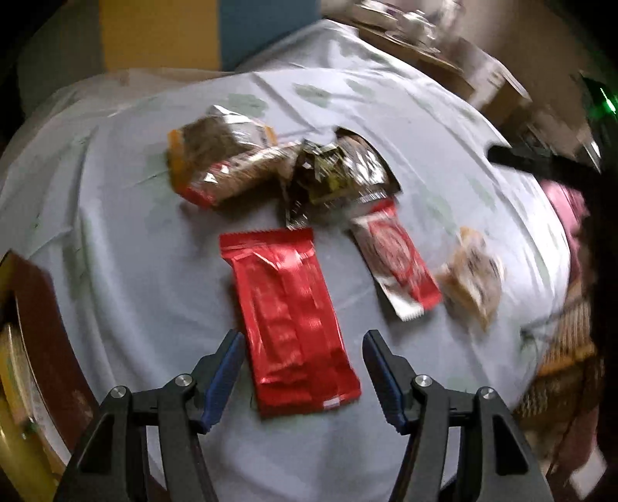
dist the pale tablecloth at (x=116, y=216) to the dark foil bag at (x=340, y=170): 17.8 cm
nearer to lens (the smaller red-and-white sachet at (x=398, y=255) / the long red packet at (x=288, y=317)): the long red packet
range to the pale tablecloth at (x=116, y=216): 14.3 cm
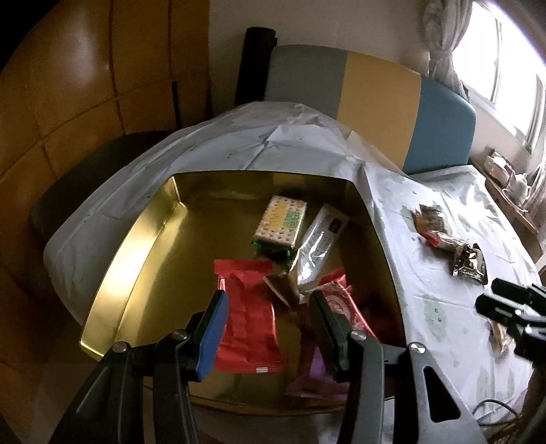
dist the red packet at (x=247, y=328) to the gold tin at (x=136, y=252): 15.9 cm
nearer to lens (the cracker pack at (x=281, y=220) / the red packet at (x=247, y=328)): the red packet
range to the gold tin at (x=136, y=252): 21.7 cm
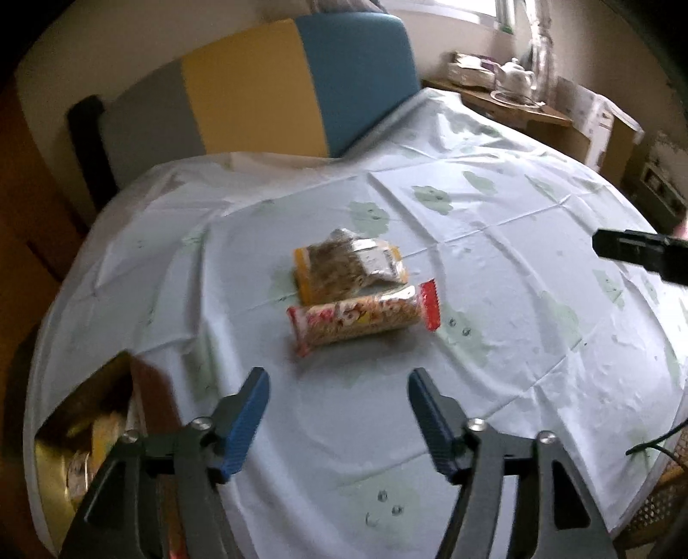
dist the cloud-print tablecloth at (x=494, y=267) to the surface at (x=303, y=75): 76.7 cm
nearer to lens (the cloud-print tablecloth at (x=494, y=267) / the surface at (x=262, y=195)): the cloud-print tablecloth at (x=494, y=267)
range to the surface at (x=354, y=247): 22.5 cm
